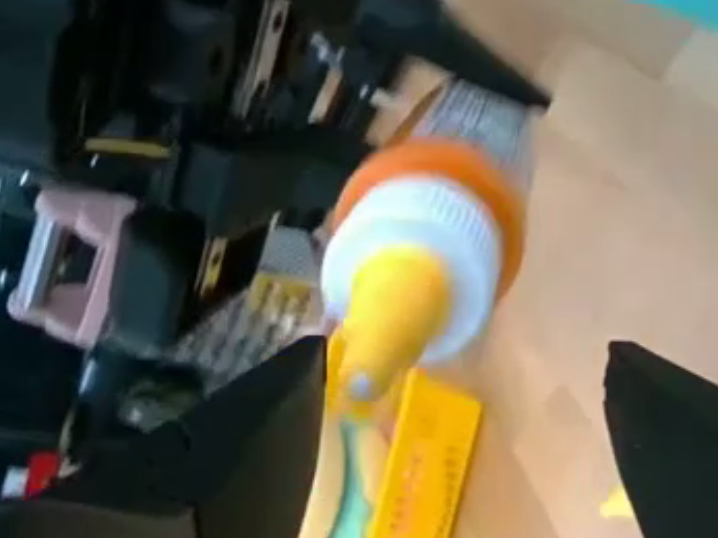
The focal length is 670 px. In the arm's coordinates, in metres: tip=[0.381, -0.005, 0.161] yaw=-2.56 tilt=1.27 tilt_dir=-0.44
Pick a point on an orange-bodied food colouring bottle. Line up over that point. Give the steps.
Orange-bodied food colouring bottle: pixel (423, 255)
Spot straight below the gripper: (461, 367)
Gap right in the picture ≈ 0.013 m (measured parallel to the ground, though from here the point appears left of the landing spot)
Gap up in the picture ≈ 0.009 m
Picture right, in the arm's axes = (cos(yaw), sin(yaw)) = (cos(-2.56), sin(-2.56)) = (-0.836, -0.549)
Picture up, in the arm's axes = (-sin(yaw), cos(yaw)) = (0.549, -0.836)
Move = gap right · picture right + gap up · picture up = 0.013 · (-0.836, -0.549) + 0.009 · (0.549, -0.836) = (-0.006, -0.015) m
New position = tip + move = (0.381, -0.005) + (-0.006, -0.015) = (0.375, -0.020) m
Length of the move = √((-0.006)² + (-0.015)²) = 0.016 m
Already lined up (within 0.02 m)? 0.016 < 0.02, so yes
